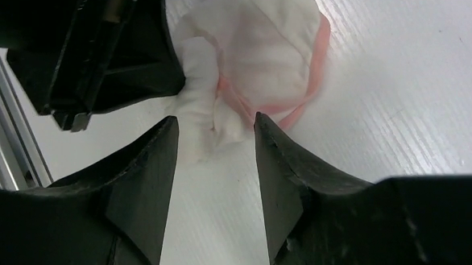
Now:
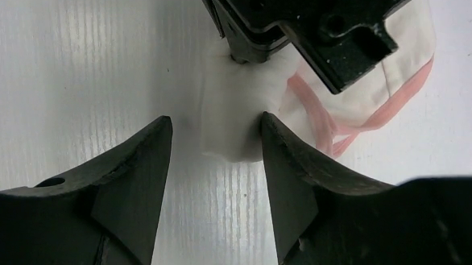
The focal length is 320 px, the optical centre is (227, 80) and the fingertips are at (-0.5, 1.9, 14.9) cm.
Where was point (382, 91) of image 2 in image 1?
[303, 65]
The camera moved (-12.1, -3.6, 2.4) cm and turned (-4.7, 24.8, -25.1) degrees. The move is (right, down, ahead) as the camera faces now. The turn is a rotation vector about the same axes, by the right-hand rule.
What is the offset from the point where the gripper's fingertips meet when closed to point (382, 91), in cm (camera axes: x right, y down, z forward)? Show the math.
Match in image 1: (303, 65)
Lens distortion: small
With the camera's turn undone = (303, 65) rotated by (4.7, -24.8, 25.1) degrees = (172, 43)
Disparity in x = 172 − 382 = -210 px
Pixels from centre = 172 − 227 = -55 px
Depth = (focal length × move right − pixels from centre × move ahead) / disparity = (320 × (-12.1) − (-55) × 2.4) / (-210) = (-3872 − (-132)) / (-210) = -3740 / (-210) = 17.8 cm
Right of the camera ≈ 8.8 cm
Down from the camera ≈ 0.6 cm
Offset = (right, down, depth) − fingertips = (8.8, 0.6, 17.8) − (-0.5, 1.9, 14.9) = (9.3, -1.3, 2.9) cm
Between the fingers? no
